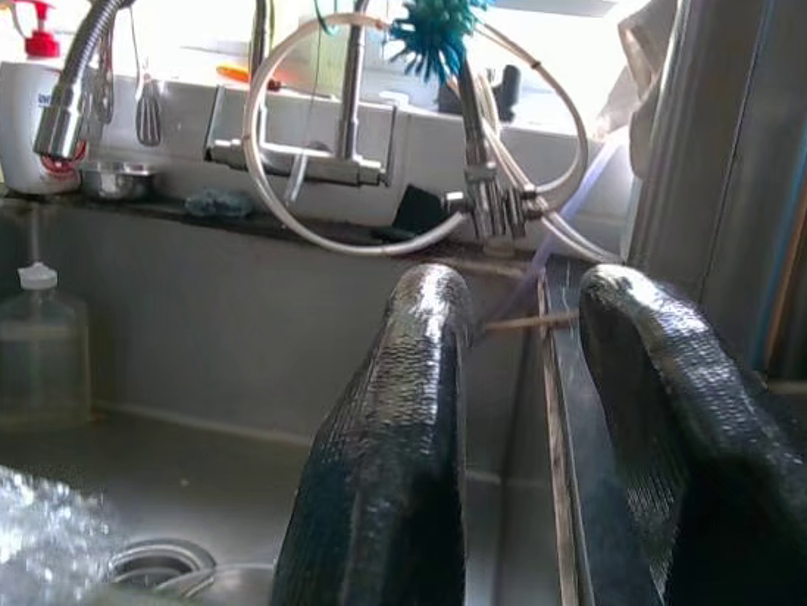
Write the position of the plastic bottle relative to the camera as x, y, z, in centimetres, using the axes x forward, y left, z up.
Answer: (56.7, 40.7, -7.9)
